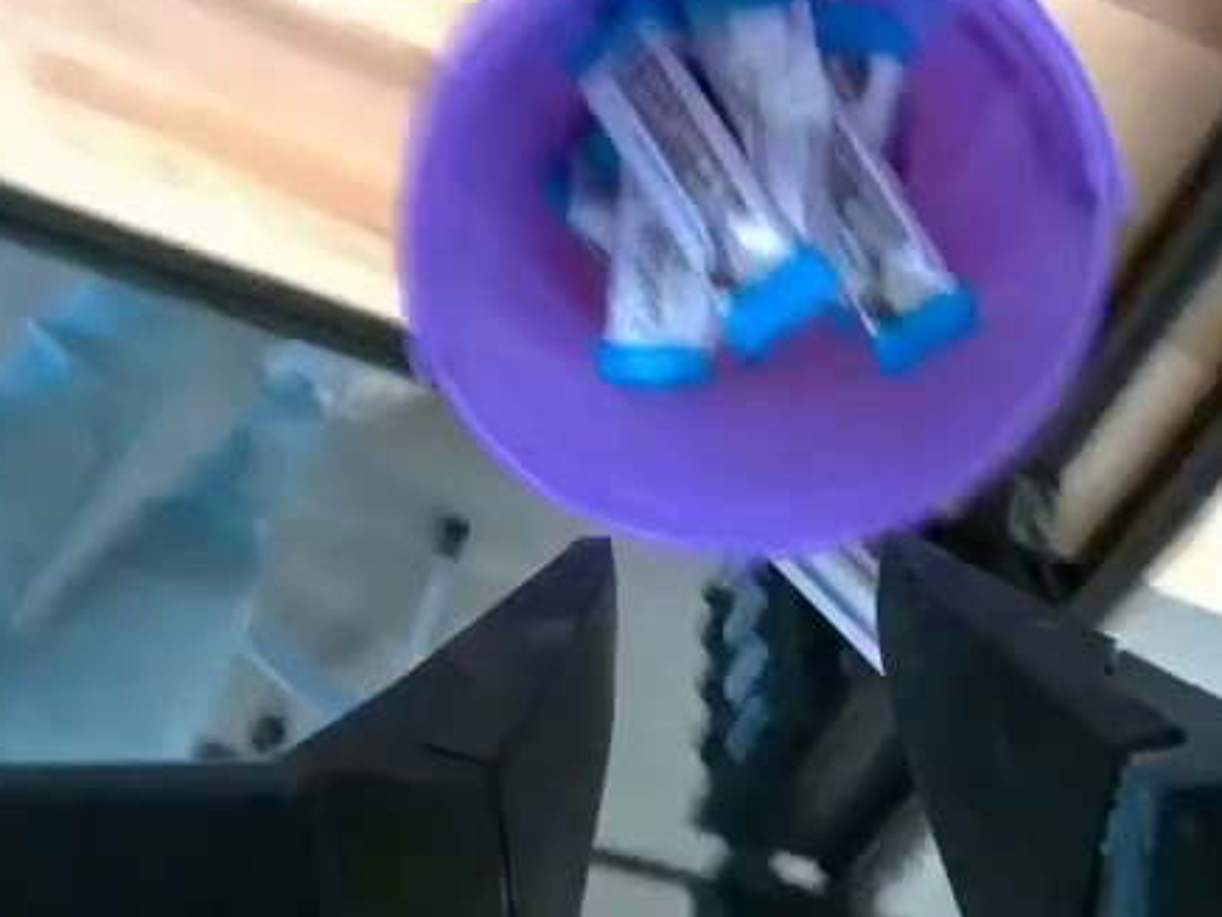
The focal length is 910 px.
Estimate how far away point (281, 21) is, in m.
0.279
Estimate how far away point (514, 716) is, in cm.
6.4
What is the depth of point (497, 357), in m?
0.225
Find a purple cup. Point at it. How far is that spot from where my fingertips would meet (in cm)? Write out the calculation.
Where the fingertips would meet: at (762, 575), depth ≈ 10.9 cm
Purple cup: at (797, 458), depth ≈ 24.8 cm
Forward = object depth − fingertip depth = 24.8 − 10.9 = 13.9 cm
Right of the fingertips ≈ 2.3 cm
Down from the fingertips ≈ -0.8 cm
Distance = √(forward² + right² + down²) = √(13.9² + 2.3² + (-0.8)²) = 14.1 cm
